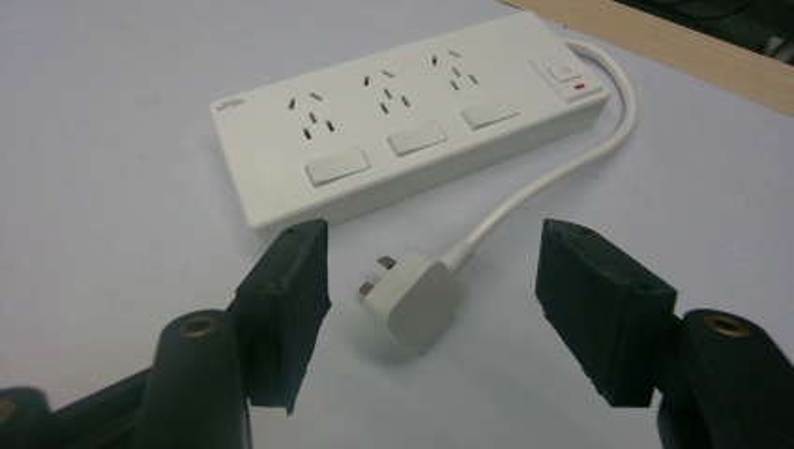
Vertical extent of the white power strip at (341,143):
27 mm
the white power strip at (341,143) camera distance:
210 mm
